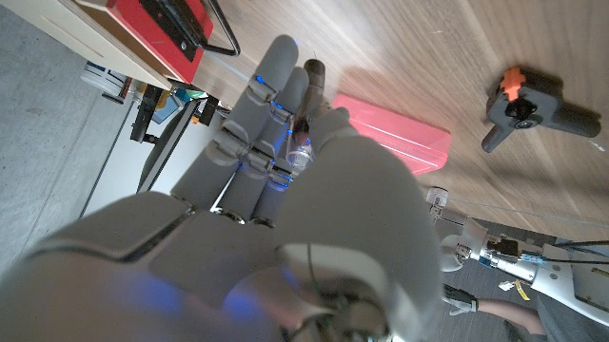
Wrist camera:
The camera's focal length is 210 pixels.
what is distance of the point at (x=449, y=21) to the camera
7.3 inches
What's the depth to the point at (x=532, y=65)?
7.6 inches
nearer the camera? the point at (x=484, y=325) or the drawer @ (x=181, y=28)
the drawer @ (x=181, y=28)
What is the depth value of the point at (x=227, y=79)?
19.0 inches
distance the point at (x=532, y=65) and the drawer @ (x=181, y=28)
14.2 inches
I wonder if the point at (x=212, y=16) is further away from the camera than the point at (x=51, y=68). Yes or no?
no
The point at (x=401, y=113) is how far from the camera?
13.5 inches
